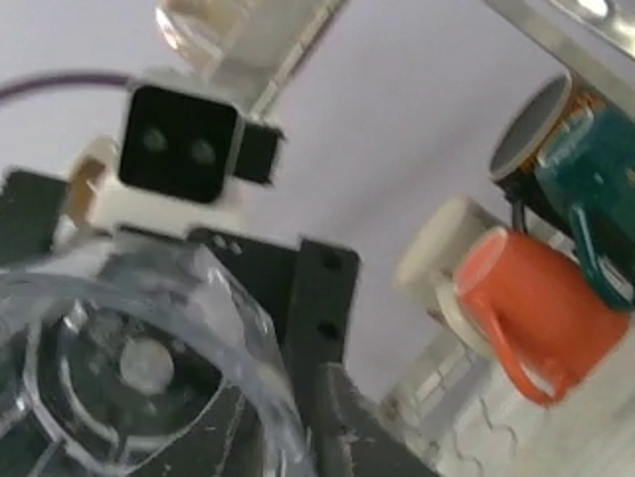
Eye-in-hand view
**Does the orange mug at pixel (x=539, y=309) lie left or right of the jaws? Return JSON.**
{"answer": "right"}

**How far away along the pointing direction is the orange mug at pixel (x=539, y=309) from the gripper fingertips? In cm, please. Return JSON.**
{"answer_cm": 23.0}

